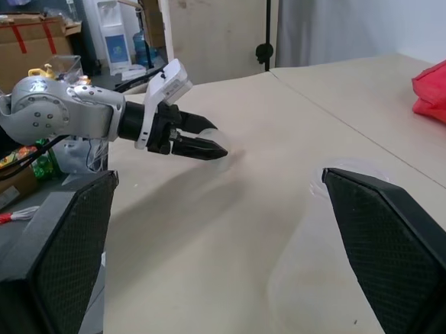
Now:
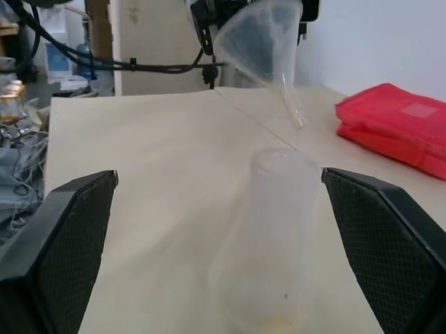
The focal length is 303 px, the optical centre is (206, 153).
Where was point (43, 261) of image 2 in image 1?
on the gripper
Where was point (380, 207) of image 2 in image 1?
on the gripper
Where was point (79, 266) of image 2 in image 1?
on the gripper
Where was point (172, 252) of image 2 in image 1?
[228, 259]
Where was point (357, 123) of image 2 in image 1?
[439, 100]
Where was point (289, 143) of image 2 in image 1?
[355, 128]
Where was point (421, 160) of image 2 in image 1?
out of view
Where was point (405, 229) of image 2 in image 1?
on the gripper
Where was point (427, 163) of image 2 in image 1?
out of view
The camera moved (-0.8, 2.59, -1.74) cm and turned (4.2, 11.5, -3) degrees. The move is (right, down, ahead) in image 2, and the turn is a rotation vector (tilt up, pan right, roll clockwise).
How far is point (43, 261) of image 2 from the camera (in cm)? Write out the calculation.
In image 1: it moves with the camera, so can't triangulate
Depth by eye ≈ 5.7 cm
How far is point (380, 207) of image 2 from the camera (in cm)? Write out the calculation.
In image 1: it moves with the camera, so can't triangulate
Depth by eye ≈ 7.0 cm
